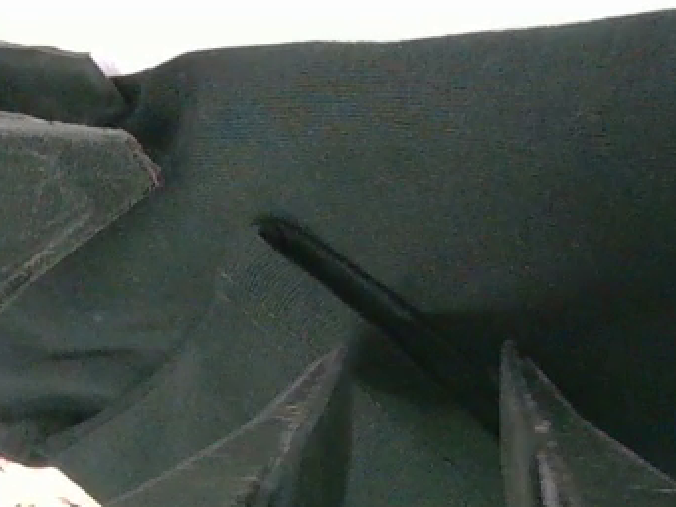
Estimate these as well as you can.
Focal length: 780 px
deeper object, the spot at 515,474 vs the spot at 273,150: spot at 273,150
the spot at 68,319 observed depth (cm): 20.2
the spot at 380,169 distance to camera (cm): 13.3
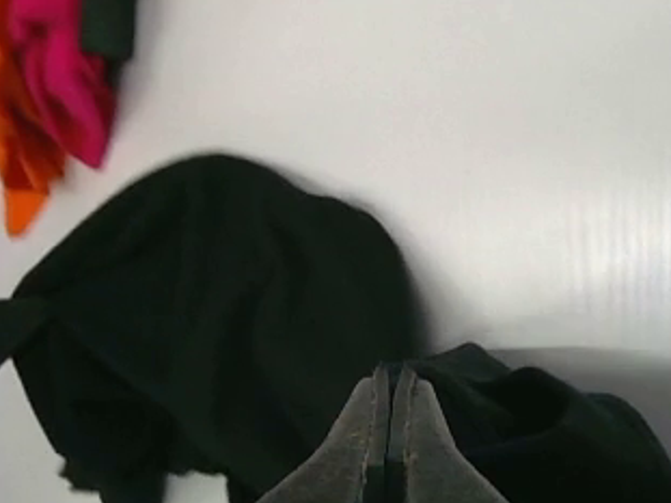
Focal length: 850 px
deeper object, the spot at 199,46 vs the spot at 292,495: spot at 199,46
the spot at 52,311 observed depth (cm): 51.3
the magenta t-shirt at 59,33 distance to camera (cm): 57.5
